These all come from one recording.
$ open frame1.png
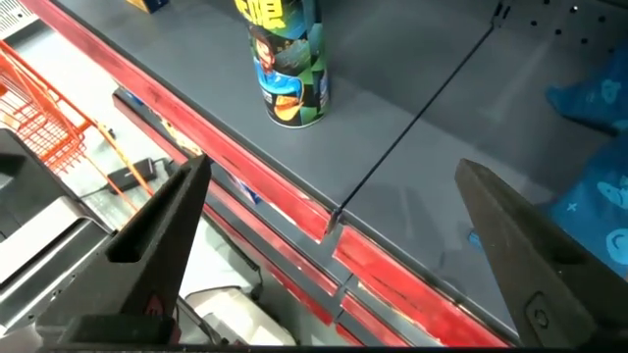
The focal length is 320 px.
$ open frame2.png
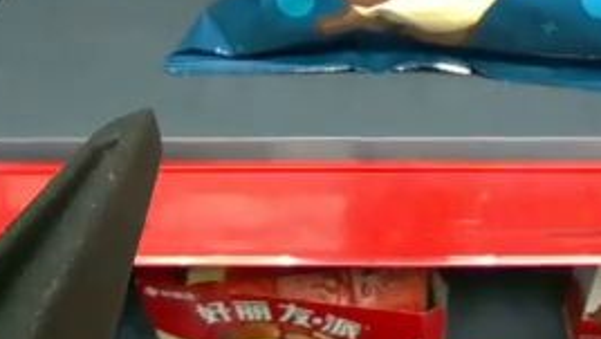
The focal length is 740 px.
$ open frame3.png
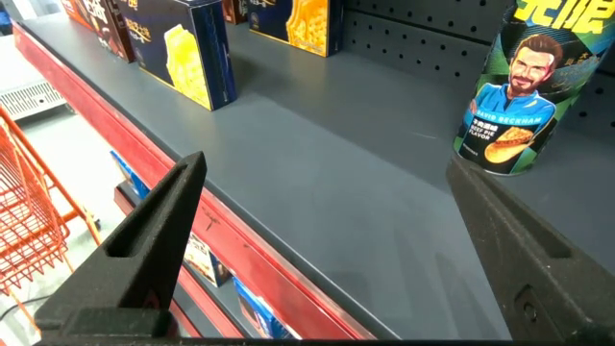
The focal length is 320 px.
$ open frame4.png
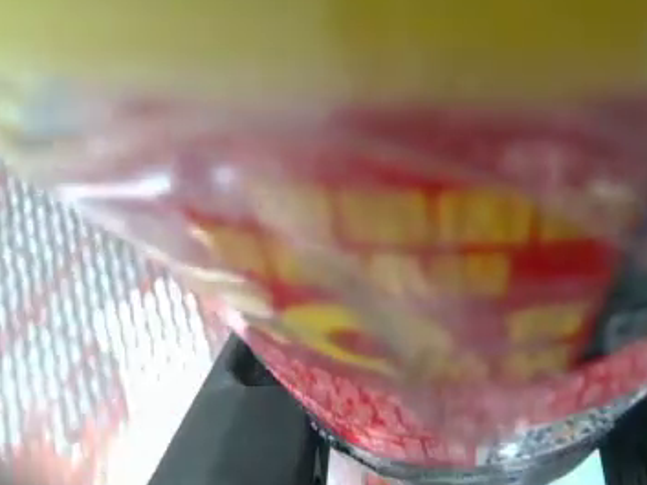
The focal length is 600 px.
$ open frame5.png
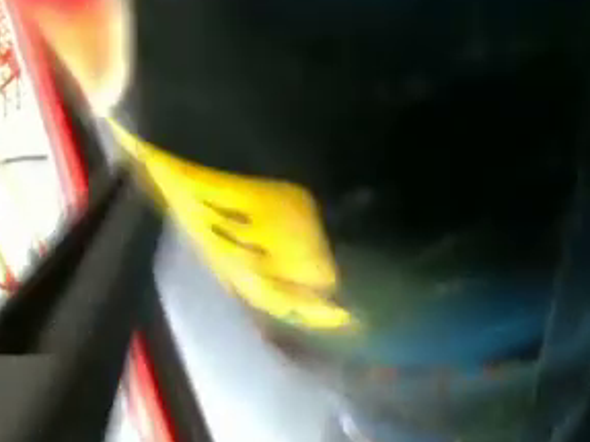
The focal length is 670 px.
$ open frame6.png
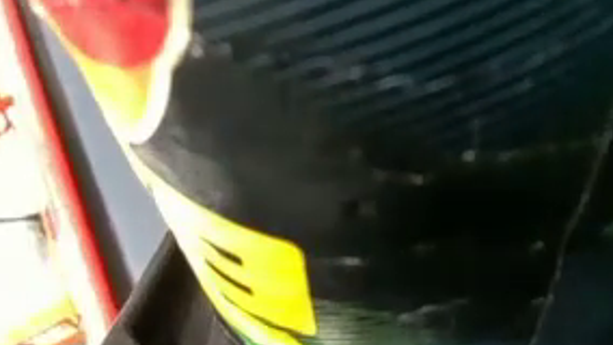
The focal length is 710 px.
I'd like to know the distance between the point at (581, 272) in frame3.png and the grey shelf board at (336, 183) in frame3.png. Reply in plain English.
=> Around 214 millimetres, point to point.
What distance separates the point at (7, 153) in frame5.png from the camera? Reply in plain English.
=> I'd estimate 1456 millimetres.
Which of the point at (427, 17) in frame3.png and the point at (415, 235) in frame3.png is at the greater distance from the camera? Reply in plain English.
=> The point at (427, 17) in frame3.png, it's more distant.
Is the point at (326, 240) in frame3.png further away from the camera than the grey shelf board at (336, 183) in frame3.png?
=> no
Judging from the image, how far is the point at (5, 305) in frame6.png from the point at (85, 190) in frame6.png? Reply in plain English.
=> I'd say 1180 millimetres.
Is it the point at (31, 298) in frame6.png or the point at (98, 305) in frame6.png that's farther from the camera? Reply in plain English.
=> The point at (31, 298) in frame6.png is the more distant one.
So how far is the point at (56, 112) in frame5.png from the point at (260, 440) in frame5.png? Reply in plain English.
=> 141 millimetres
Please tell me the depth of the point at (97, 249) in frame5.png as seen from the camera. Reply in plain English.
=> Roughly 98 millimetres from the viewpoint.
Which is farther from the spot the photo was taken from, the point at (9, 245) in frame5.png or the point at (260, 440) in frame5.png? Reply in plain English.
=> The point at (9, 245) in frame5.png, it's more distant.
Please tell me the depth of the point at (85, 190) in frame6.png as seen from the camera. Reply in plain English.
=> Around 308 millimetres.
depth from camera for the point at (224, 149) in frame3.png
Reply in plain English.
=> Close to 312 millimetres.
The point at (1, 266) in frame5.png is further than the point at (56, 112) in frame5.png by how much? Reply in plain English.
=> Depth difference is 1091 millimetres.
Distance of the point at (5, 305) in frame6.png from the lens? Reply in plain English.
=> The point at (5, 305) in frame6.png sits about 1370 millimetres away.
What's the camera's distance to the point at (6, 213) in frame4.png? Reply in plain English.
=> Around 420 millimetres.
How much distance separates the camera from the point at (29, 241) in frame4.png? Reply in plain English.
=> Its depth is about 412 millimetres.
